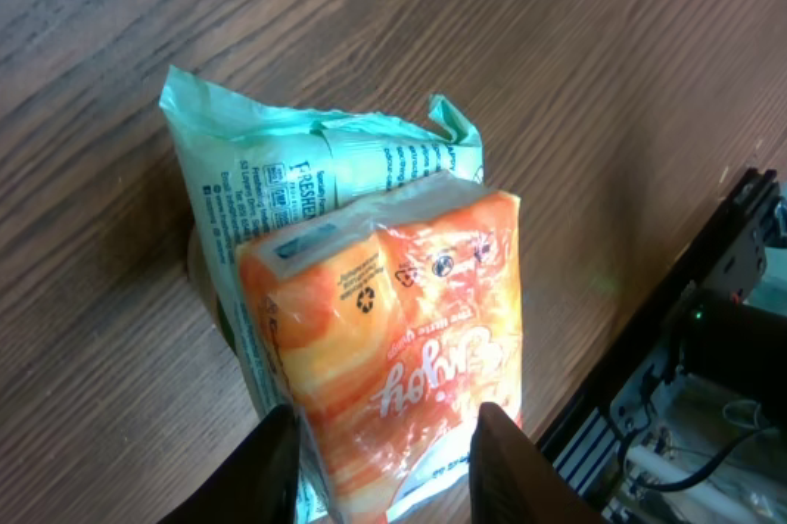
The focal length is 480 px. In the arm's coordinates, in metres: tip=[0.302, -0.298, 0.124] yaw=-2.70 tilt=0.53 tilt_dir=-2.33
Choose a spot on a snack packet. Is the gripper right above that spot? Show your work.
Snack packet: at (380, 283)
Going straight down, the gripper lands at: (369, 426)
Offset right in the picture ~ 0.001 m
Offset up in the picture ~ 0.030 m
Picture right, in the arm's axes = (cos(yaw), sin(yaw)) = (cos(-2.70), sin(-2.70)) = (-0.904, -0.427)
Picture up, in the arm's axes = (-sin(yaw), cos(yaw)) = (0.427, -0.904)
Move = offset right * picture right + offset up * picture up = 0.001 * (-0.904, -0.427) + 0.030 * (0.427, -0.904) = (0.012, -0.028) m
Target = tip + move = (0.302, -0.298) + (0.012, -0.028) = (0.314, -0.326) m
Length of the move = sqrt(0.012**2 + (-0.028)**2) = 0.030 m
Lined up (within 0.02 m)? 0.030 >= 0.02, so no
